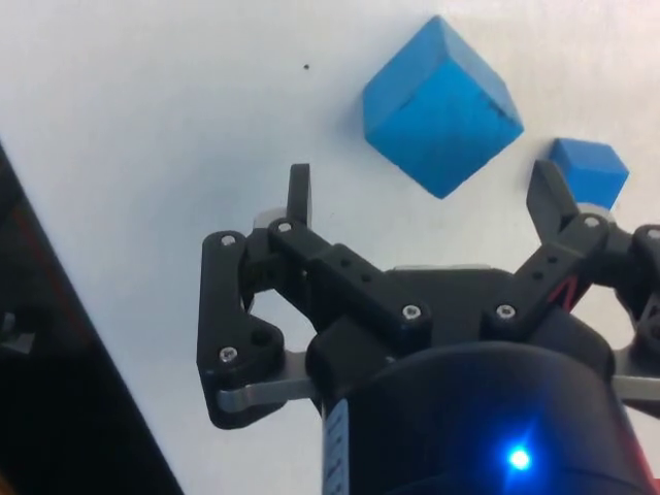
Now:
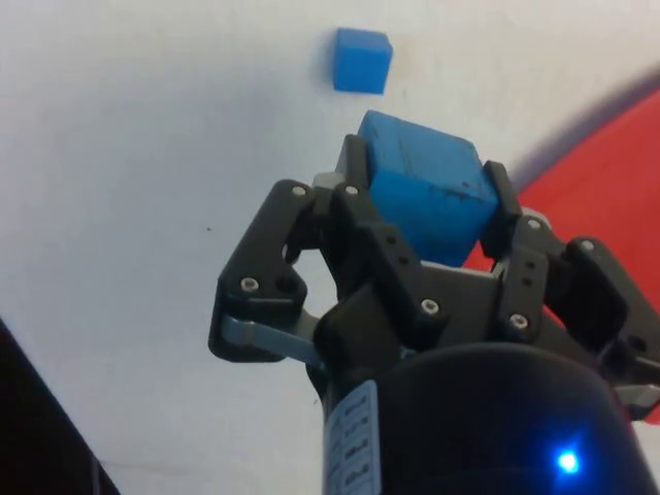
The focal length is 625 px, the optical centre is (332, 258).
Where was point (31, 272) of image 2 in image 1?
[178, 360]
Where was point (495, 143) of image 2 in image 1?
out of view
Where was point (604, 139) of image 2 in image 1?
out of view
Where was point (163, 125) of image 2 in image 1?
[342, 228]
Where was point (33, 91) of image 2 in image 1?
[214, 191]
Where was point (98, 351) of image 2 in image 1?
[231, 436]
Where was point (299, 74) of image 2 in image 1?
[501, 183]
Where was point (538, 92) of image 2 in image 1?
out of view
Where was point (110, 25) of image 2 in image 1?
[307, 131]
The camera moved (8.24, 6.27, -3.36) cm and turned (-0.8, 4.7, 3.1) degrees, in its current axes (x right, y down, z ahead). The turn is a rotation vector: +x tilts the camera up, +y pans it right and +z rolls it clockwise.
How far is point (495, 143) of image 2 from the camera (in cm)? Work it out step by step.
In image 1: out of view, so can't triangulate
Estimated depth ≈ 43.0 cm
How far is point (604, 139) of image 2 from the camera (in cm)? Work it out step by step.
In image 1: out of view, so can't triangulate
Estimated depth ≈ 40.4 cm
